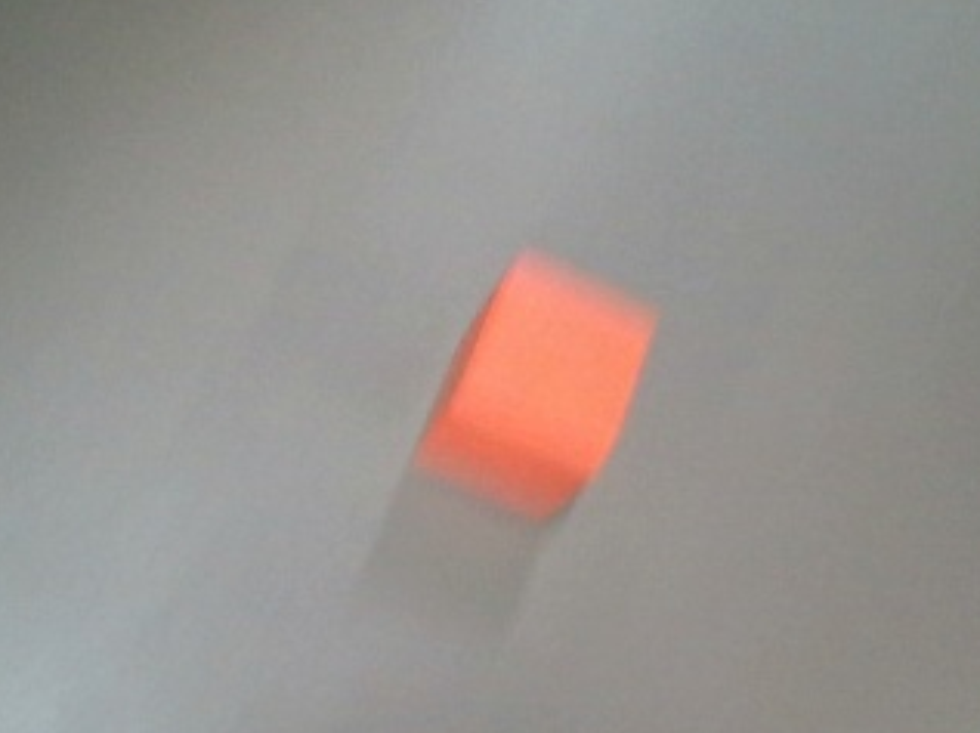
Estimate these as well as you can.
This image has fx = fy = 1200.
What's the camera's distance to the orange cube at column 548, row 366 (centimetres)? 36.9 centimetres
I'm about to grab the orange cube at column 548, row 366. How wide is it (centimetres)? 5.4 centimetres
